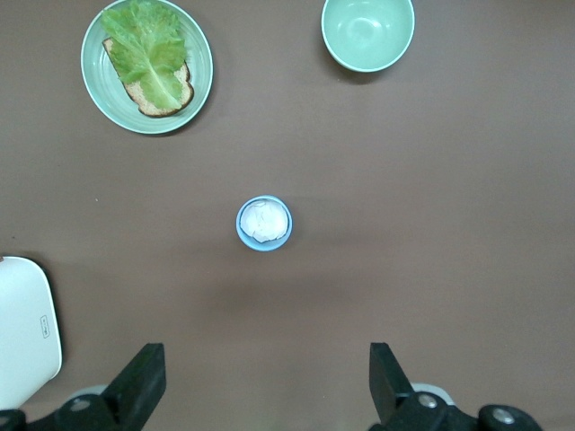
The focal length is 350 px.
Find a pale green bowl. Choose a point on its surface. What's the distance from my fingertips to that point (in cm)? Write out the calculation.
Where the fingertips would meet: pixel (268, 351), depth ≈ 16.4 cm
Pale green bowl: pixel (368, 33), depth ≈ 53.6 cm
Ahead = object depth - fingertip depth = 53.6 - 16.4 = 37.2 cm
Right of the fingertips ≈ 13.2 cm
Down from the fingertips ≈ -35.0 cm
Straight-line distance = sqrt(ahead^2 + right^2 + down^2) = sqrt(37.2^2 + 13.2^2 + (-35.0)^2) = 52.8 cm
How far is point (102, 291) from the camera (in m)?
0.61
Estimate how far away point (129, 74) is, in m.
0.52
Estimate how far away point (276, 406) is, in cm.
65.8
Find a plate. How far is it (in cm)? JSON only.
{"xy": [104, 87], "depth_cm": 54.2}
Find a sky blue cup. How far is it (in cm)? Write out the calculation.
Pixel: (254, 244)
Opposite edges: (236, 223), (292, 223)
Size in the image = 292 - 236 = 56 px
Physical size ≈ 8.3 cm
Distance from the camera = focal length * physical size / size in the image = 350 * 8.3 / 56 = 51.9 cm
